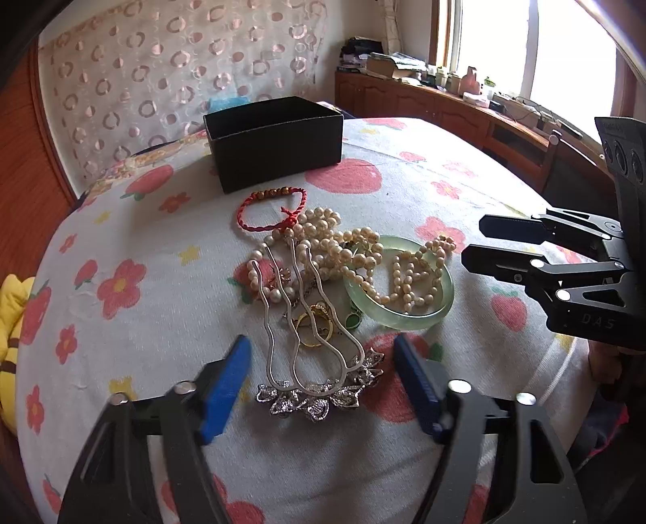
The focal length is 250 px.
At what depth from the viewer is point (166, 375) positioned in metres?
0.11

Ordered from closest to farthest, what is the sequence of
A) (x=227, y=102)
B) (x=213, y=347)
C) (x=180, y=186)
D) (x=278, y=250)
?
(x=213, y=347) → (x=278, y=250) → (x=180, y=186) → (x=227, y=102)

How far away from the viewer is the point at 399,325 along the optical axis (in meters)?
0.12

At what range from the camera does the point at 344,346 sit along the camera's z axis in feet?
0.41

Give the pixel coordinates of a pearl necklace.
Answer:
(343, 250)

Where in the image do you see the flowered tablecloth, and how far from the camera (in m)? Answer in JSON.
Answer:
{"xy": [133, 226], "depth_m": 0.192}

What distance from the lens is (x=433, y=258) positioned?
0.15 metres

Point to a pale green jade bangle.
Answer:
(440, 306)

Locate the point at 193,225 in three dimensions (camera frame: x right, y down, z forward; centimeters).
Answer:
(-10.9, -4.1, 18.7)

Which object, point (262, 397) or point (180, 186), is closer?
point (262, 397)

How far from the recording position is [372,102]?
1.54 m

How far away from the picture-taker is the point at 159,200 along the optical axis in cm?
21.7

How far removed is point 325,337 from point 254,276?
57mm

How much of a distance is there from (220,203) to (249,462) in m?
0.20

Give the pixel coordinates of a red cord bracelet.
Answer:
[271,210]

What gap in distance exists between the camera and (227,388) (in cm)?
8.3

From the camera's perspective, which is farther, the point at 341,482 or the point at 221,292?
the point at 221,292

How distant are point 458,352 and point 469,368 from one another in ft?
0.04

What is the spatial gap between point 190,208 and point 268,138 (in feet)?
0.32

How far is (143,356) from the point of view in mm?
115

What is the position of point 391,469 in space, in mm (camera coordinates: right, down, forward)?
(32, 90, 85)

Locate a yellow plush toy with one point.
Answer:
(8, 323)

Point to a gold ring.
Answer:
(313,328)
